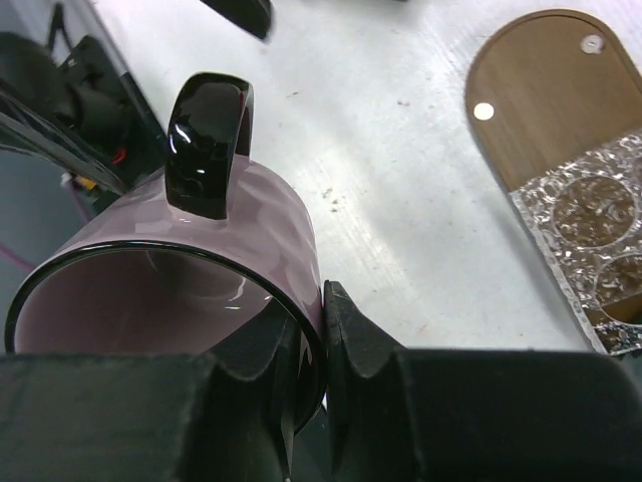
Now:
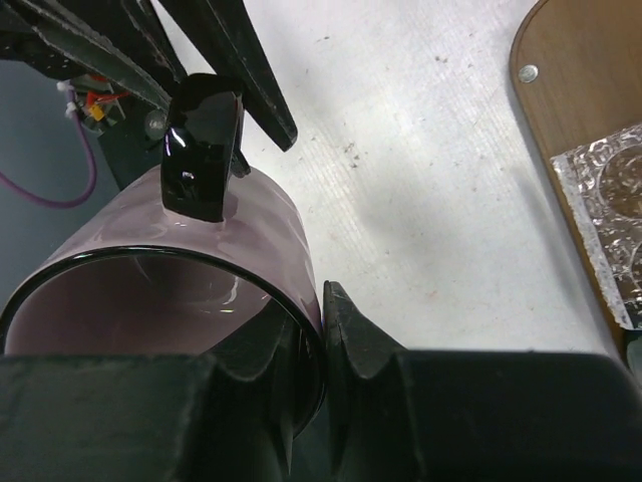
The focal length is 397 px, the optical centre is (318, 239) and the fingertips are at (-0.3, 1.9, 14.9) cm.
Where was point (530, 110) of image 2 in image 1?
[490, 145]
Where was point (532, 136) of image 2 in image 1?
[496, 169]
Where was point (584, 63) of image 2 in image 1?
[534, 98]
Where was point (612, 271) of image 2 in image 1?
[579, 299]
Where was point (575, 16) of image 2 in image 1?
[519, 56]
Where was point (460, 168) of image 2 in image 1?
[434, 203]
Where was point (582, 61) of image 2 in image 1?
[531, 96]
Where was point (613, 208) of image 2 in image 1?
[569, 239]
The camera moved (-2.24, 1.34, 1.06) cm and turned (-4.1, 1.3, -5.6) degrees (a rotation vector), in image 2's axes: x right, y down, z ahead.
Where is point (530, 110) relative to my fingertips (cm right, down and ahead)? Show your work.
Same point in image 1: (490, 145)
Lens distortion: small
With the camera's turn undone = (490, 145) rotated by (4.1, -1.3, 5.6) degrees = (492, 133)
Disparity in x = 492 - 530 = -38 px
Pixels from centre = 492 - 318 = 174 px
Depth = (focal length * move right - pixels from centre * move ahead) / disparity = (397 * (-2.24) - 174 * 1.06) / (-38) = (-889.28 - 184.44) / (-38) = -1073.72 / (-38) = 28.3 cm
Right of the camera ≈ 15.3 cm
Down from the camera ≈ -9.3 cm
From the fingertips = (right, down, depth) - fingertips = (15.3, -9.3, 28.3) - (-0.3, 1.9, 14.9) = (15.6, -11.2, 13.4) cm
Between the fingers? no
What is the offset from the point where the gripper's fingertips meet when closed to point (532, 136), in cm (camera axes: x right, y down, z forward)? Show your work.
Same point in image 1: (496, 169)
Lens distortion: small
With the camera's turn undone = (496, 169) rotated by (4.1, -1.3, 5.6) degrees = (495, 158)
Disparity in x = 495 - 532 = -37 px
Pixels from centre = 495 - 318 = 177 px
Depth = (focal length * move right - pixels from centre * move ahead) / disparity = (397 * (-2.24) - 177 * 1.06) / (-37) = (-889.28 - 187.62) / (-37) = -1076.9 / (-37) = 29.1 cm
Right of the camera ≈ 15.8 cm
Down from the camera ≈ -7.7 cm
From the fingertips = (right, down, depth) - fingertips = (15.8, -7.7, 29.1) - (-0.3, 1.9, 14.9) = (16.1, -9.6, 14.2) cm
Between the fingers? no
